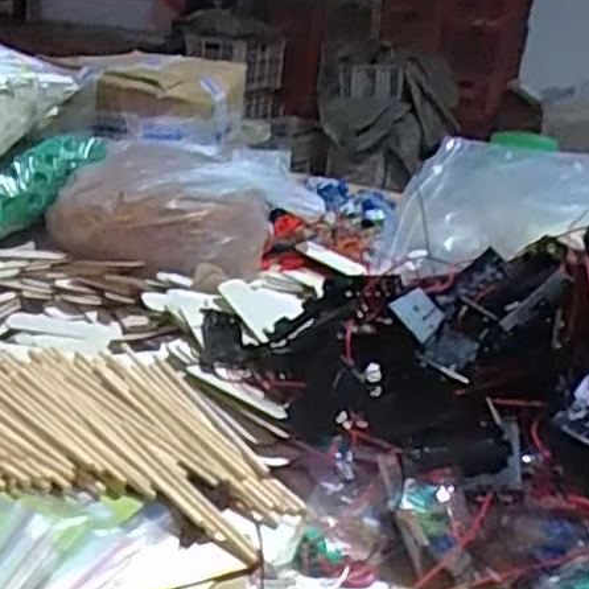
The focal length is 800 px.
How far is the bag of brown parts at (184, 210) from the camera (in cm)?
97.5
